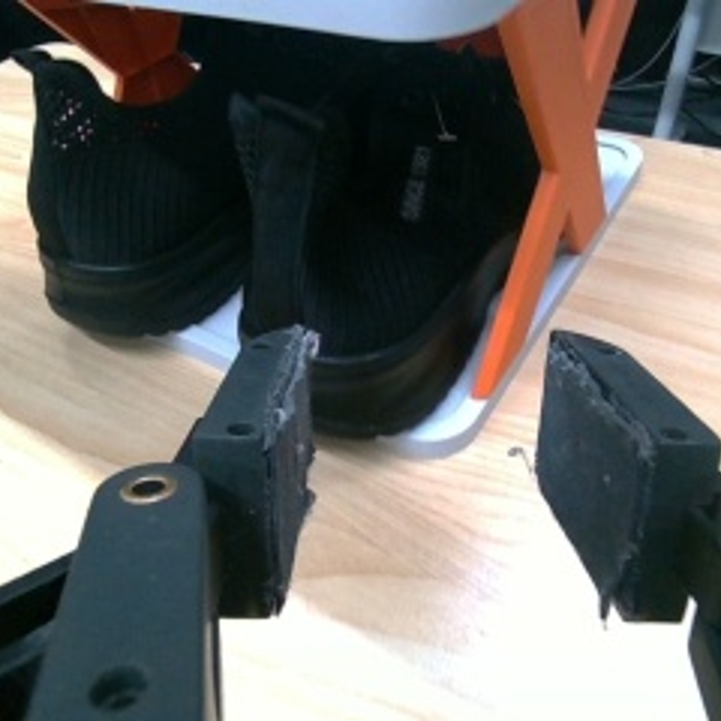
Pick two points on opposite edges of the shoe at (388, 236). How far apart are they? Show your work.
Physical span ≈ 15.0 cm
Edge pixels: (381, 66), (396, 429)
Span in the image = sqrt((396 - 381)^2 + (429 - 66)^2) = 363 px
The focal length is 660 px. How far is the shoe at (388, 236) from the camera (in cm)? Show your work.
Distance from the camera = focal length * physical span / span in the image = 660 * 15.0 / 363 = 27.3 cm
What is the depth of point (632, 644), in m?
0.206
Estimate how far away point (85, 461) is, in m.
0.275
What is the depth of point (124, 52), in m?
0.325
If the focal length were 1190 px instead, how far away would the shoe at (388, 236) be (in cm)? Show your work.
Distance from the camera = focal length * physical span / span in the image = 1190 * 15.0 / 363 = 49.2 cm
